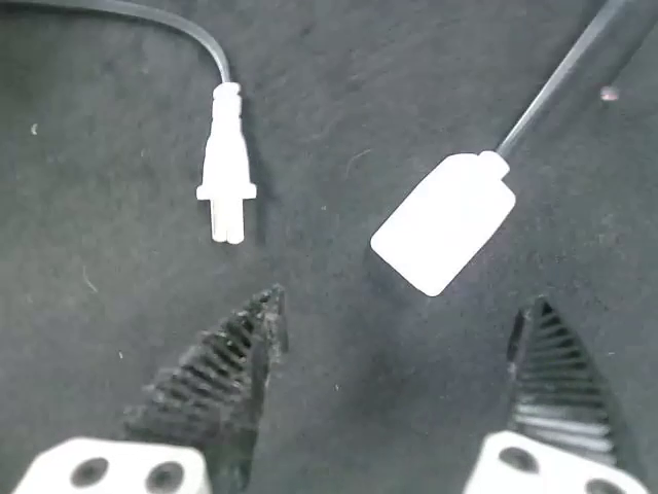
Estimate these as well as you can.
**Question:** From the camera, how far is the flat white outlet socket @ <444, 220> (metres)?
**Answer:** It's roughly 0.175 metres from the lens.

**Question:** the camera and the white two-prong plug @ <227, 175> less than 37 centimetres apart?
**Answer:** yes

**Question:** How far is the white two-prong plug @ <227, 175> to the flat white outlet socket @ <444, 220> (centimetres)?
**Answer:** Somewhere around 8.2 centimetres.

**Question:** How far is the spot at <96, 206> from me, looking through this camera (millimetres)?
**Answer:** The depth is 174 millimetres.

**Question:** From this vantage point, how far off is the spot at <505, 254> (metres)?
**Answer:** The camera is 0.199 metres from the spot at <505, 254>.

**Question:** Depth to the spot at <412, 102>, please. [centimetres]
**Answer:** Looks like 18.1 centimetres.

